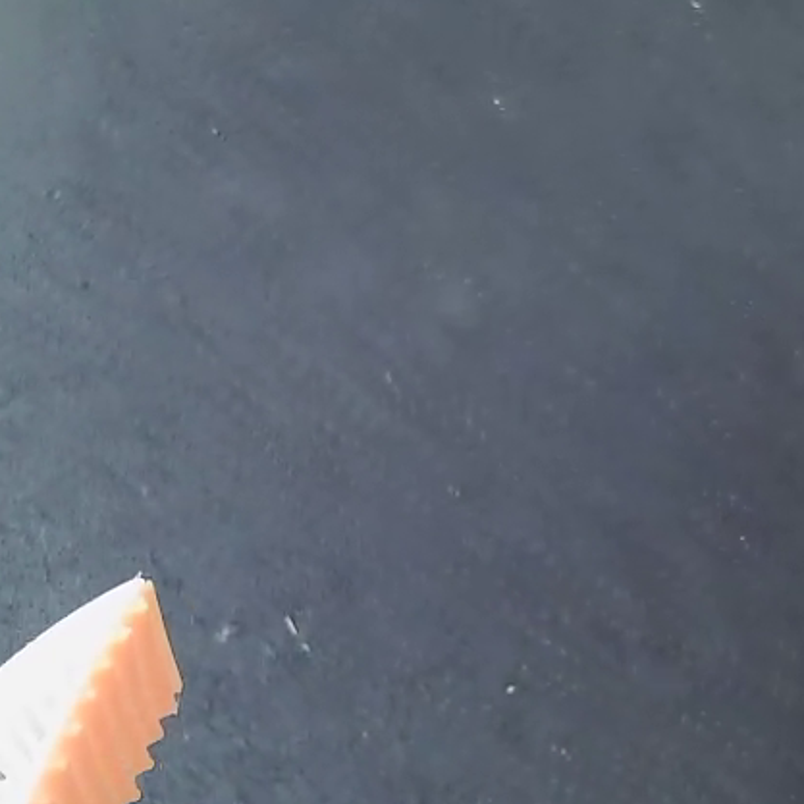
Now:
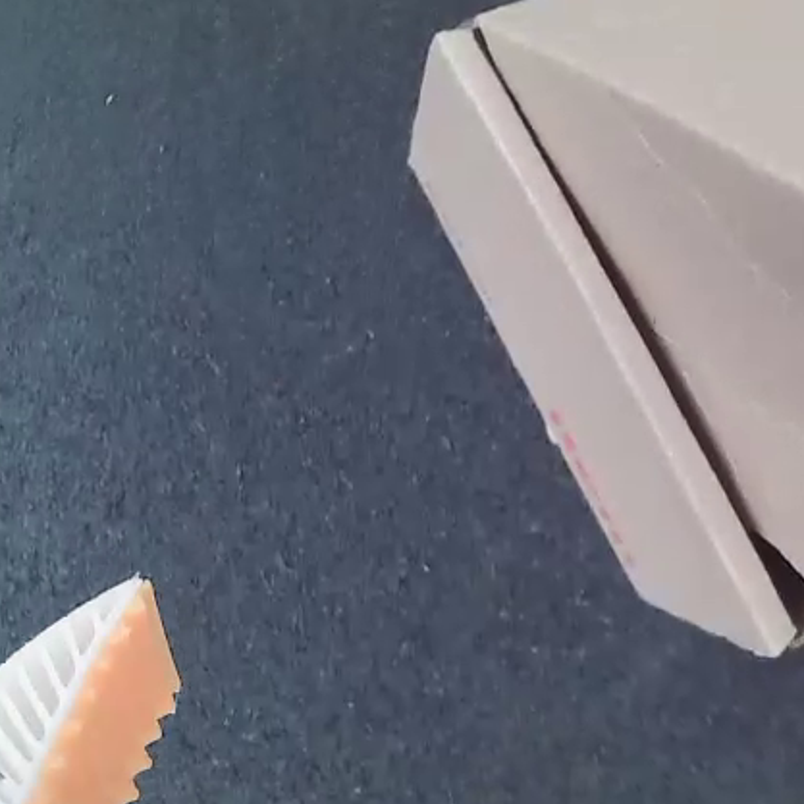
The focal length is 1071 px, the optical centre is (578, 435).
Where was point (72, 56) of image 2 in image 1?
[468, 638]
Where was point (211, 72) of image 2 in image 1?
[617, 688]
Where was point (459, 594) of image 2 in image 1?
out of view
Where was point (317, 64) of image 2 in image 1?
[721, 695]
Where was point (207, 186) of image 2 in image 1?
[609, 802]
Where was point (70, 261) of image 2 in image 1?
out of view
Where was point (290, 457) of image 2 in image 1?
out of view
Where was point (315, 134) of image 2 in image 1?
[714, 765]
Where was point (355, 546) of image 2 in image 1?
out of view
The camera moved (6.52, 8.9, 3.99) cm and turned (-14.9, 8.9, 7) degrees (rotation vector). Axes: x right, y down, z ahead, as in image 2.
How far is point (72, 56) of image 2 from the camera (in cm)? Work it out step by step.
Same point in image 1: (468, 638)
Lens distortion: too large to triangulate
Estimated depth ≈ 23.8 cm
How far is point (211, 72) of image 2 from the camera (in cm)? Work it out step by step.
Same point in image 1: (617, 688)
Lens distortion: too large to triangulate
Estimated depth ≈ 24.7 cm
